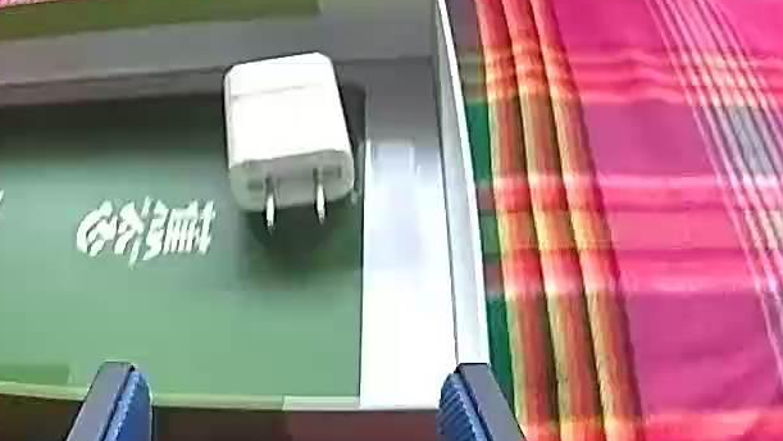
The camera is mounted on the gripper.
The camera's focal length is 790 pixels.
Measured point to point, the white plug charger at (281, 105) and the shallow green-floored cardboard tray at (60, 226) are 0.073m apart.
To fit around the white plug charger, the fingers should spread 0.032m.
